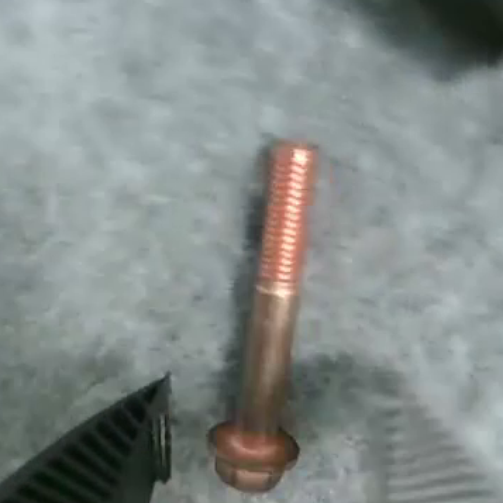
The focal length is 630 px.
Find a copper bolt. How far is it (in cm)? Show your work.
Pixel: (268, 319)
Edge pixels: (250, 491), (272, 148)
Size in pixels = √((272 - 250)² + (491 - 148)²) = 344 px
Real size ≈ 7.6 cm
Distance = focal length · real size / size in pixels = 630 · 7.6 / 344 = 13.9 cm
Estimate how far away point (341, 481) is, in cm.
14.6
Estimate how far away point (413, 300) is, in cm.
12.8
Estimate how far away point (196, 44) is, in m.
0.127
